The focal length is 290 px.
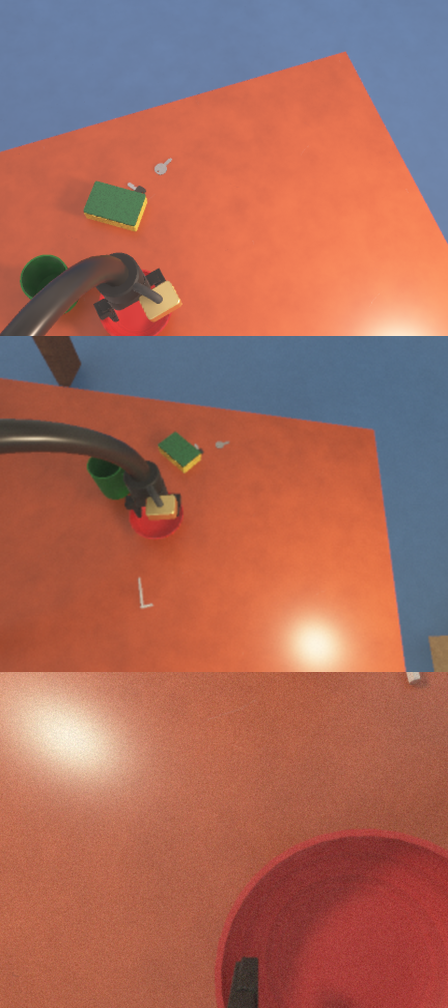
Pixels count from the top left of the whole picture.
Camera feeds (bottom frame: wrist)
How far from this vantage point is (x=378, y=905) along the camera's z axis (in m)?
0.143

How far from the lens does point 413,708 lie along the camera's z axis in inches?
5.85

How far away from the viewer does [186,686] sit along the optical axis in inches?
6.91

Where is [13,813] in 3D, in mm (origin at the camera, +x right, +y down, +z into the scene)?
(-130, -17, 193)

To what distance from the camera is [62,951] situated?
0.181 m

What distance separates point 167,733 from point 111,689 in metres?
0.047

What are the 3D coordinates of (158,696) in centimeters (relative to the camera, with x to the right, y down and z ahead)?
(-3.9, -8.7, 17.9)

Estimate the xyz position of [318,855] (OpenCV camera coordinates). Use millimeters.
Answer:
(45, 7, 135)

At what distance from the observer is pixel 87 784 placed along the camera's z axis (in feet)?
0.605

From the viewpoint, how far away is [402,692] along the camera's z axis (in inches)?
5.92

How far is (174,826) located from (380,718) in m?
0.129

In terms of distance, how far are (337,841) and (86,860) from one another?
0.144m

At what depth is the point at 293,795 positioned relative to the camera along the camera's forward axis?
0.159 meters

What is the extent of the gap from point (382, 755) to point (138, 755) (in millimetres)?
140

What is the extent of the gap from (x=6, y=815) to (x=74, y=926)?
8.2cm

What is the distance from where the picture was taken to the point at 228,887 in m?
0.163

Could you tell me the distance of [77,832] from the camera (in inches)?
7.23
